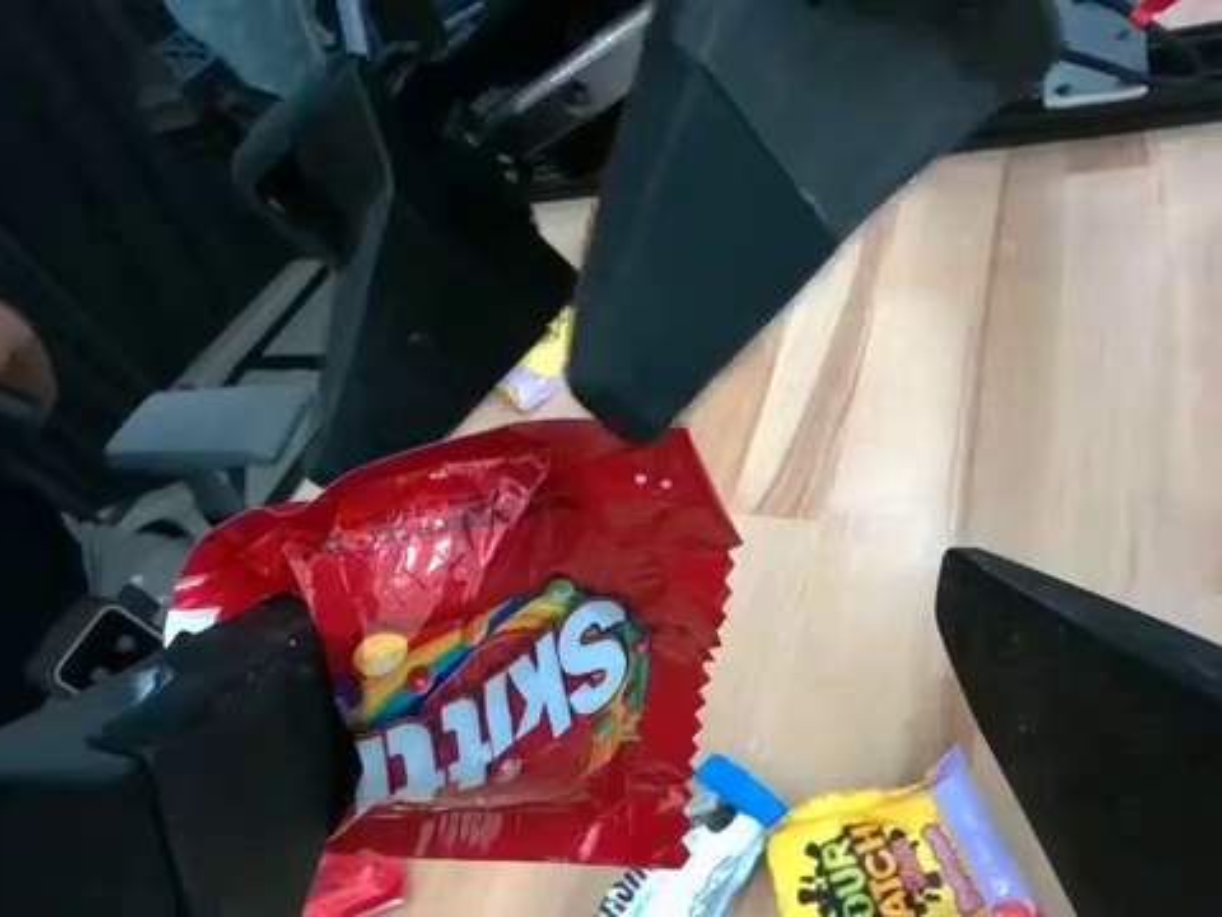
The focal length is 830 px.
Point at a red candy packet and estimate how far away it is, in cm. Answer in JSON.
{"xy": [505, 561], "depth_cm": 9.6}
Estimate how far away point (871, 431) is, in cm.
38.3
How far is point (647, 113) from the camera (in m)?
0.085
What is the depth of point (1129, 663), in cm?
7.5
